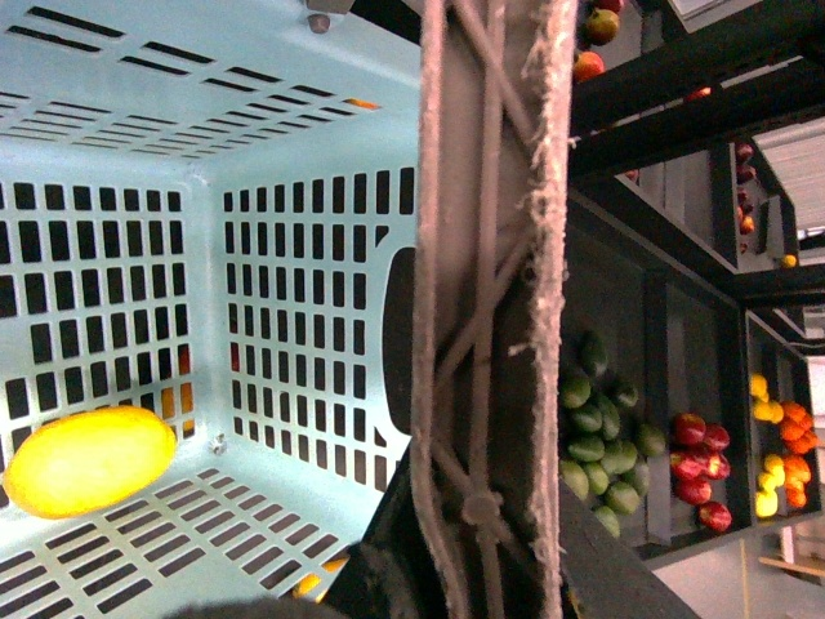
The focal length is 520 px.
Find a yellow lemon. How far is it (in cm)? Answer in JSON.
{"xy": [89, 461], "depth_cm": 27.4}
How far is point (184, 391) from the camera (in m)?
0.354
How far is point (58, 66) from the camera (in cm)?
17.9
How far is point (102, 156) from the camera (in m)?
0.293
